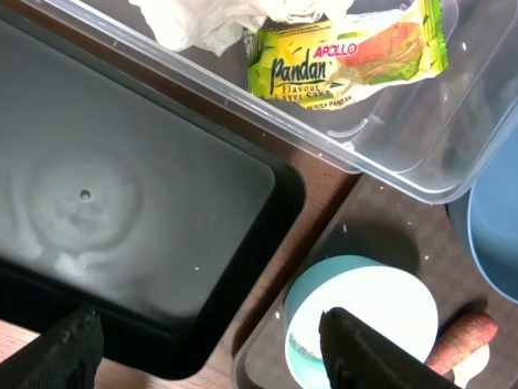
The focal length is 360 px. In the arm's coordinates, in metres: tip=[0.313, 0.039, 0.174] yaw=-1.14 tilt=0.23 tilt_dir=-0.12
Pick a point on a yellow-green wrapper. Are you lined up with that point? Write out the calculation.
Yellow-green wrapper: pixel (350, 55)
Where the gripper would land: (178, 182)
Error right in the picture ≈ 0.119 m
Error up in the picture ≈ 0.091 m
Picture right, in the arm's axes = (cos(yaw), sin(yaw)) = (cos(-1.14), sin(-1.14)) = (0.418, -0.909)
Picture up, in the arm's axes = (-sin(yaw), cos(yaw)) = (0.909, 0.418)
Move = error right · picture right + error up · picture up = 0.119 · (0.418, -0.909) + 0.091 · (0.909, 0.418) = (0.132, -0.070) m
Goal = tip + move = (0.313, 0.039) + (0.132, -0.070) = (0.445, -0.031) m
Length of the move = √(0.132² + (-0.070)²) = 0.149 m
Lined up (within 0.02 m)? 0.149 ≥ 0.02, so no
